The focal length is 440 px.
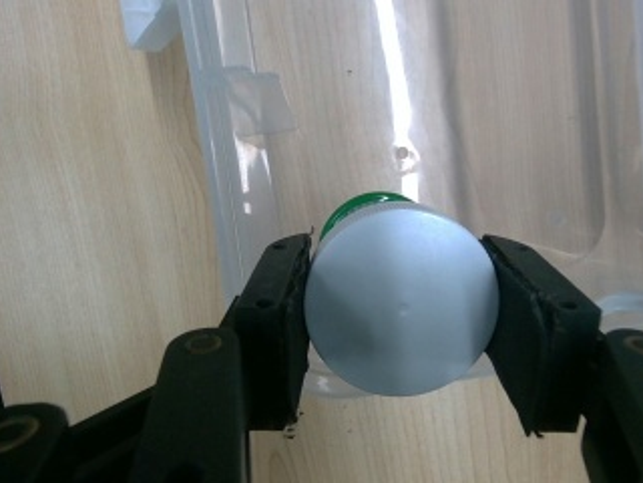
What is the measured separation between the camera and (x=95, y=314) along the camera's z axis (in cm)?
23.5

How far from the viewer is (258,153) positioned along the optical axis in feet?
0.739

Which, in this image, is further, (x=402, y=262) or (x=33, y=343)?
(x=33, y=343)

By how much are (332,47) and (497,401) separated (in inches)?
8.24

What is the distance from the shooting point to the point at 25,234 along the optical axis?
0.232m

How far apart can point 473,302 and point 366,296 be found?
21mm

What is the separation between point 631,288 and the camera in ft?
0.754

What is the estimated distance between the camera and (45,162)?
0.228 meters

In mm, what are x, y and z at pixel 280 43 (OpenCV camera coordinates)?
(-20, -99, 219)

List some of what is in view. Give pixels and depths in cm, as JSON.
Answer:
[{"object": "round can", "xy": [398, 306], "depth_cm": 8.4}]

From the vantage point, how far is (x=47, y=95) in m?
0.225

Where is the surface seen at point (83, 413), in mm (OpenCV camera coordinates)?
(-125, 91, 240)

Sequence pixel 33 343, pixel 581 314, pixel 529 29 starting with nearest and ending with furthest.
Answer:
pixel 581 314, pixel 529 29, pixel 33 343

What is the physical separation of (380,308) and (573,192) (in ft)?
0.630

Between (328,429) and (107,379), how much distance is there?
0.394 feet

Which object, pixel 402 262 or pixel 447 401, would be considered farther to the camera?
pixel 447 401

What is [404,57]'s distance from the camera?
0.718ft

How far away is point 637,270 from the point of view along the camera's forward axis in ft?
0.751
